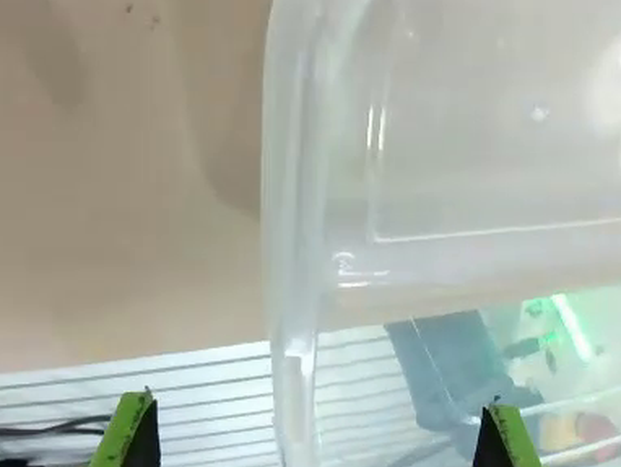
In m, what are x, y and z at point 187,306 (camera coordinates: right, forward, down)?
(-0.050, 0.237, 0.030)

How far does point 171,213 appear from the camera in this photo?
0.204 metres

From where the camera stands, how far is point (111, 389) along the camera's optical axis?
0.499 metres

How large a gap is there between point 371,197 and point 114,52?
0.104 m

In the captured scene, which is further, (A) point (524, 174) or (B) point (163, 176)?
(A) point (524, 174)

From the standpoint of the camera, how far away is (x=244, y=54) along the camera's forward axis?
0.557ft

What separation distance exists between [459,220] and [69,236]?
15.0 centimetres

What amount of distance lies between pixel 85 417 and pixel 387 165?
1.440 feet

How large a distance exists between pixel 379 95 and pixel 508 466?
4.67 inches

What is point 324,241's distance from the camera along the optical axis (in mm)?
225

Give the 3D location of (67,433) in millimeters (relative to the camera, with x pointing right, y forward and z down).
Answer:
(-238, 521, 194)

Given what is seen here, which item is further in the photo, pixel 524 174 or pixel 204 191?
pixel 524 174

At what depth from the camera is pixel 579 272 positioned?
26.5 cm

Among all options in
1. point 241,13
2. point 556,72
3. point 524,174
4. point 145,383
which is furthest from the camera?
point 145,383

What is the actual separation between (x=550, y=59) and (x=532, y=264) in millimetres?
102

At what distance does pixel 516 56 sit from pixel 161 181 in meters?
0.127

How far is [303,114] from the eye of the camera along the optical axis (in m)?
0.177

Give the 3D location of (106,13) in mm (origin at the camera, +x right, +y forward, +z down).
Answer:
(-57, 152, -63)

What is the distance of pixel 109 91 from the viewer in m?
0.168

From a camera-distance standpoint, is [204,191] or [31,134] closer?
[31,134]

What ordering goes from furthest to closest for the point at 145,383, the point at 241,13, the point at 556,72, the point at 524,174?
1. the point at 145,383
2. the point at 524,174
3. the point at 556,72
4. the point at 241,13

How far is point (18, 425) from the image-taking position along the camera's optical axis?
50.0cm

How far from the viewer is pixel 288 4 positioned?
0.161m
